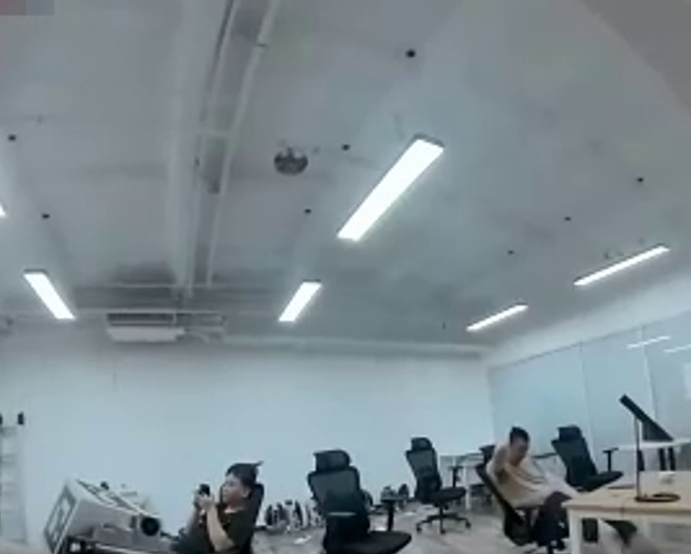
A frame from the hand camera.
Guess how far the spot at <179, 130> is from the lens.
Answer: approx. 2.82m
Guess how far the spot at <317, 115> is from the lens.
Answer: approx. 3.17m
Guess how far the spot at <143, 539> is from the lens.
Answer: approx. 0.28m
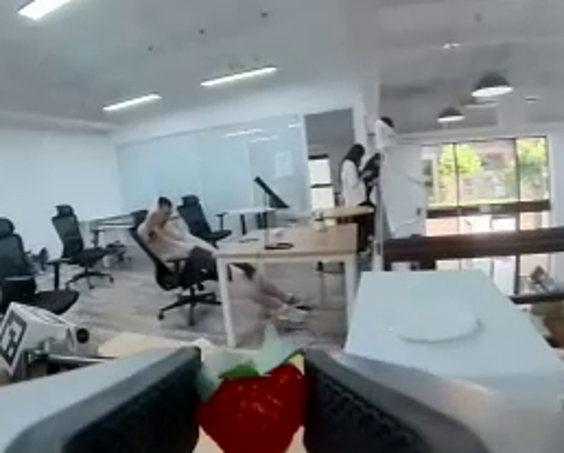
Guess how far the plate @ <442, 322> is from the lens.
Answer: approx. 0.52m
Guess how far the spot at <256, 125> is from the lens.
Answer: approx. 5.83m
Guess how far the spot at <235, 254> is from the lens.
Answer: approx. 2.32m
